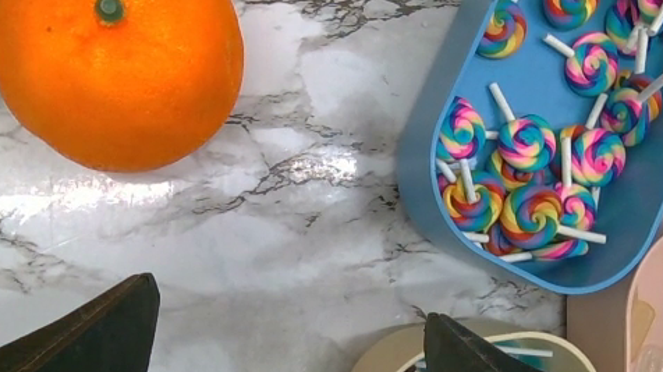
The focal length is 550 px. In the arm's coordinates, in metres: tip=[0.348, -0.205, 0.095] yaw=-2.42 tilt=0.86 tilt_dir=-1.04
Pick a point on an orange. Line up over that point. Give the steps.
Orange: at (114, 29)
Where the gripper would land: (252, 300)
Error right in the picture ~ -0.043 m
Error up in the picture ~ 0.079 m
Picture right, in the arm's axes = (cos(yaw), sin(yaw)) = (cos(-2.42), sin(-2.42)) = (-0.751, -0.661)
Picture up, in the arm's axes = (-sin(yaw), cos(yaw)) = (0.661, -0.751)
Move = error right * picture right + error up * picture up = -0.043 * (-0.751, -0.661) + 0.079 * (0.661, -0.751) = (0.085, -0.031) m
Goal = tip + move = (0.348, -0.205) + (0.085, -0.031) = (0.433, -0.236) m
Length of the move = sqrt(0.085**2 + (-0.031)**2) = 0.090 m
Lined up before moving (within 0.02 m)? 0.090 >= 0.02, so no
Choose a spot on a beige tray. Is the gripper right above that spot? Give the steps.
Beige tray: at (396, 351)
Where the gripper would land: (252, 300)
Error right in the picture ~ 0.052 m
Error up in the picture ~ -0.018 m
Picture right, in the arm's axes = (cos(yaw), sin(yaw)) = (cos(-2.42), sin(-2.42)) = (-0.751, -0.661)
Picture up, in the arm's axes = (-sin(yaw), cos(yaw)) = (0.661, -0.751)
Move = error right * picture right + error up * picture up = 0.052 * (-0.751, -0.661) + (-0.018) * (0.661, -0.751) = (-0.051, -0.021) m
Goal = tip + move = (0.348, -0.205) + (-0.051, -0.021) = (0.297, -0.226) m
Length of the move = sqrt((-0.051)**2 + (-0.021)**2) = 0.055 m
Lined up (within 0.02 m)? 0.055 >= 0.02, so no
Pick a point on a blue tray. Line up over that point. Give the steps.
Blue tray: at (529, 75)
Where the gripper would land: (252, 300)
Error right in the picture ~ 0.121 m
Error up in the picture ~ 0.096 m
Picture right, in the arm's axes = (cos(yaw), sin(yaw)) = (cos(-2.42), sin(-2.42)) = (-0.751, -0.661)
Picture up, in the arm's axes = (-sin(yaw), cos(yaw)) = (0.661, -0.751)
Move = error right * picture right + error up * picture up = 0.121 * (-0.751, -0.661) + 0.096 * (0.661, -0.751) = (-0.027, -0.152) m
Goal = tip + move = (0.348, -0.205) + (-0.027, -0.152) = (0.321, -0.357) m
Length of the move = sqrt((-0.027)**2 + (-0.152)**2) = 0.154 m
Lined up before moving (within 0.02 m)? 0.154 >= 0.02, so no
